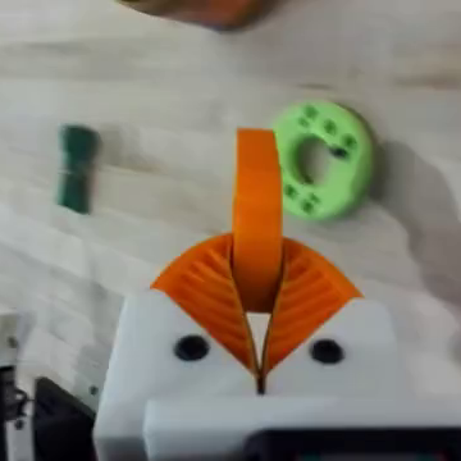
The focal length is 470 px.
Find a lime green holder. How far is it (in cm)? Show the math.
Location: (316, 119)
Opposite edges: (319, 101), (333, 217)
Apparent span = sqrt((333 - 319)**2 + (217 - 101)**2) = 117 px
Actual span ~ 8.7 cm
Distance = focal length * actual span / apparent span = 470 * 8.7 / 117 = 34.9 cm
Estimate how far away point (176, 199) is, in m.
0.467
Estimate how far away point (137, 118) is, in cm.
49.7
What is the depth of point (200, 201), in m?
0.447
